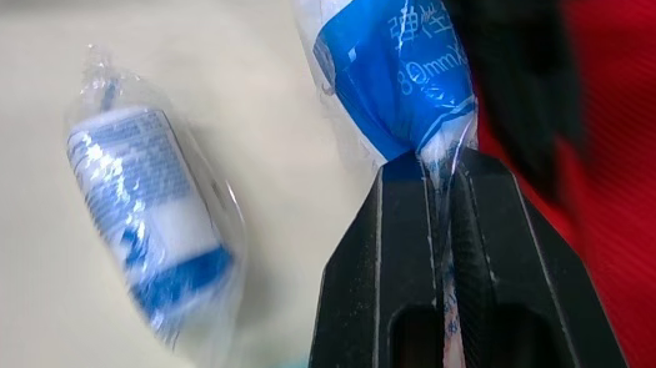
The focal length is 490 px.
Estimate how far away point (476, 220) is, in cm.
6.9
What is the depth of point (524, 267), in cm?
6.3
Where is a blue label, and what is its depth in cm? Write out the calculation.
Position in the image: (389, 51)
Opposite edges: (342, 101), (452, 28)
Size in the image = sqrt((452 - 342)^2 + (101 - 28)^2) = 132 px
True size ≈ 2.7 cm
Depth = focal length * true size / size in the image = 490 * 2.7 / 132 = 10.0 cm
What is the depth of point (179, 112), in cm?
21.0
